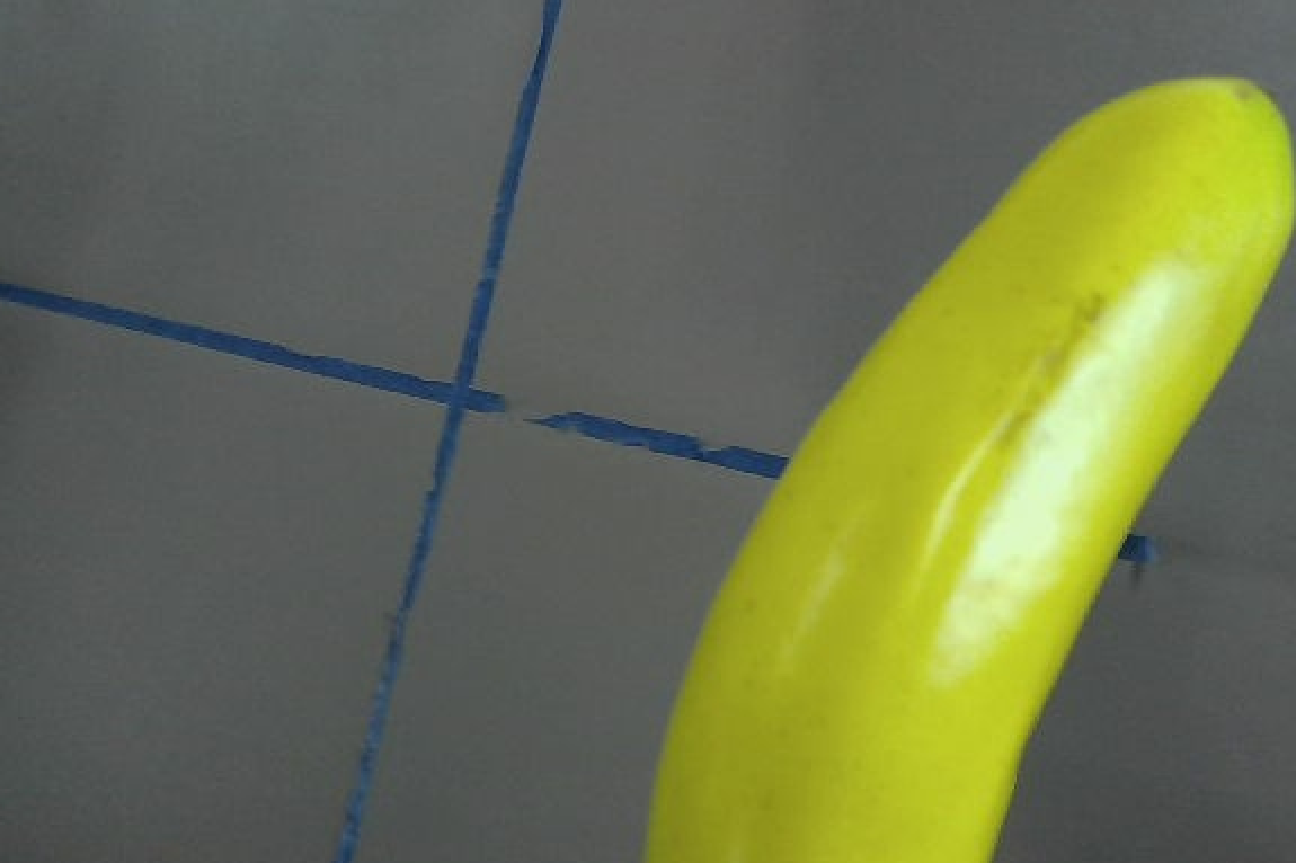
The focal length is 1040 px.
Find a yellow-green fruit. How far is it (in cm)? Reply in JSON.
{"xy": [907, 593], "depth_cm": 11.7}
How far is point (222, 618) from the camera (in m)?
0.529
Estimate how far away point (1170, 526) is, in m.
0.388
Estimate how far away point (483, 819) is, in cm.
46.3
